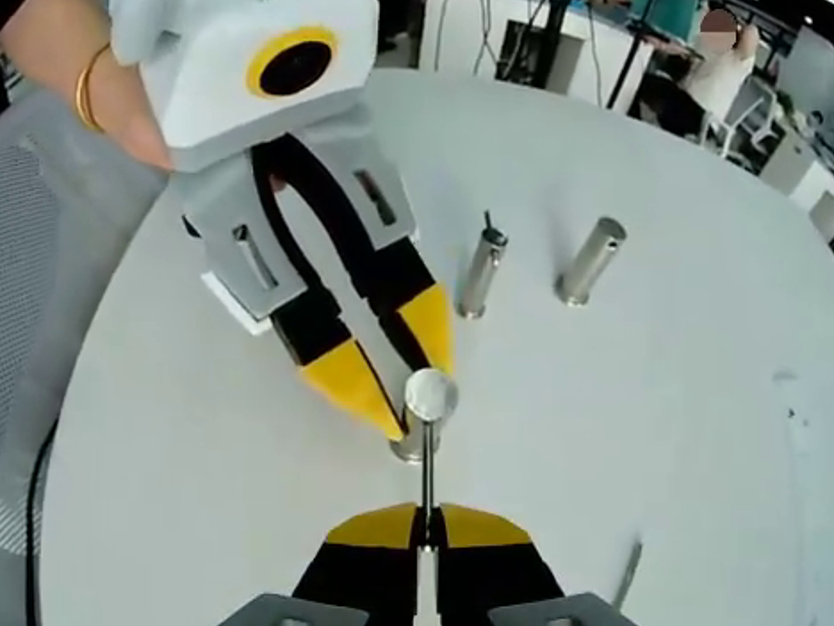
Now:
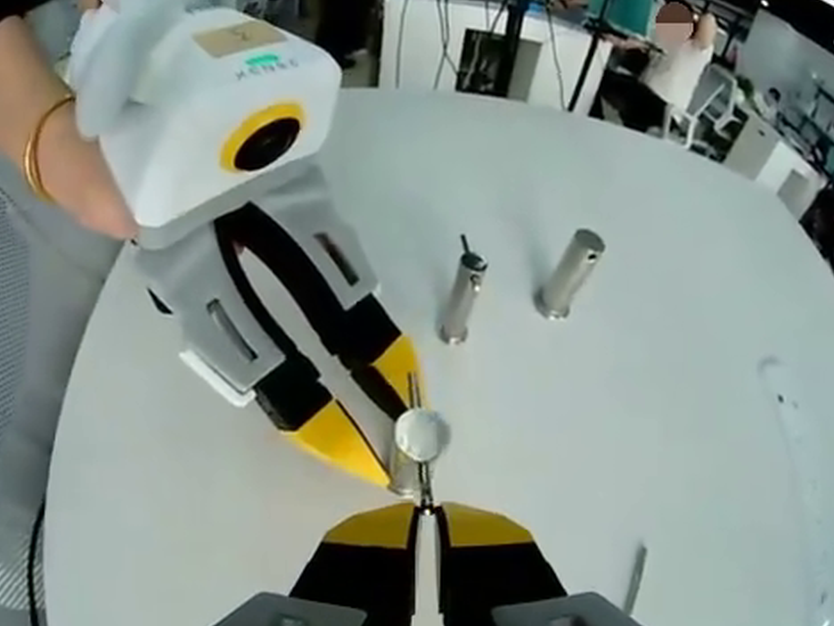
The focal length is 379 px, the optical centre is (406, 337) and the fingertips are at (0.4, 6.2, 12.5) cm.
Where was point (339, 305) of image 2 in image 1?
[370, 245]
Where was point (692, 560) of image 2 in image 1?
[687, 564]
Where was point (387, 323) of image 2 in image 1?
[421, 269]
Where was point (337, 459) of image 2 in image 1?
[349, 403]
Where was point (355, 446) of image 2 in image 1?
[370, 391]
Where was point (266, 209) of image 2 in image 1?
[305, 142]
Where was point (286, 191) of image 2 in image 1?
[326, 126]
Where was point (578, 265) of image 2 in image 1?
[598, 253]
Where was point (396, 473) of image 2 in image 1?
[408, 432]
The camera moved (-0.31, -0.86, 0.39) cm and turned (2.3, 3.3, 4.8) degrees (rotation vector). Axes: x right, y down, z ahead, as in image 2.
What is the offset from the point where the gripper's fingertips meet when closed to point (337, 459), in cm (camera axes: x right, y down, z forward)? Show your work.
In image 1: (349, 403)
Lens distortion: too large to triangulate
Estimated depth ≈ 13.5 cm
Right of the camera ≈ -2.6 cm
Down from the camera ≈ 4.6 cm
Offset = (right, down, depth) - fingertips = (-2.6, 4.6, 13.5) - (0.4, 6.2, 12.5) = (-3.0, -1.6, 1.0) cm
Between the fingers? maybe
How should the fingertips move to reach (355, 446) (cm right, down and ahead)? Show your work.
In image 1: (370, 391)
Lens distortion: too large to triangulate
Estimated depth ≈ 13.9 cm
Right of the camera ≈ -2.0 cm
Down from the camera ≈ 4.2 cm
Offset = (right, down, depth) - fingertips = (-2.0, 4.2, 13.9) - (0.4, 6.2, 12.5) = (-2.4, -2.0, 1.4) cm
Between the fingers? no
